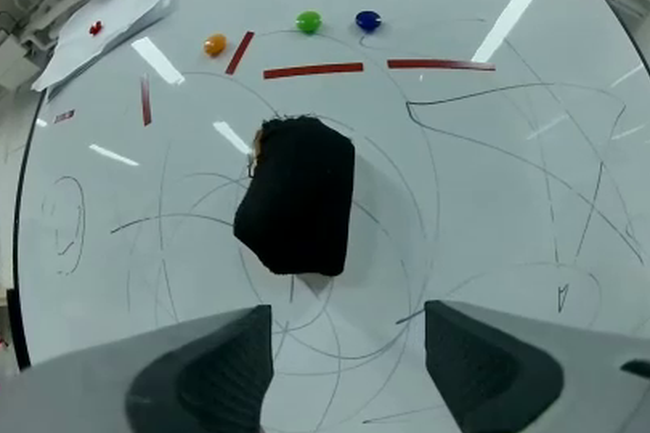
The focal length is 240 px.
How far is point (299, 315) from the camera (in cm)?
19.2
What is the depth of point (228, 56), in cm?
24.5
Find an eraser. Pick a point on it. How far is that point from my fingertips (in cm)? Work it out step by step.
Where the fingertips would meet: pixel (366, 300), depth ≈ 11.0 cm
Eraser: pixel (299, 199), depth ≈ 15.7 cm
Forward = object depth − fingertip depth = 15.7 − 11.0 = 4.7 cm
Right of the fingertips ≈ -4.1 cm
Down from the fingertips ≈ -4.6 cm
Distance = √(forward² + right² + down²) = √(4.7² + (-4.1)² + (-4.6)²) = 7.7 cm
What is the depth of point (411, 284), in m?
0.20
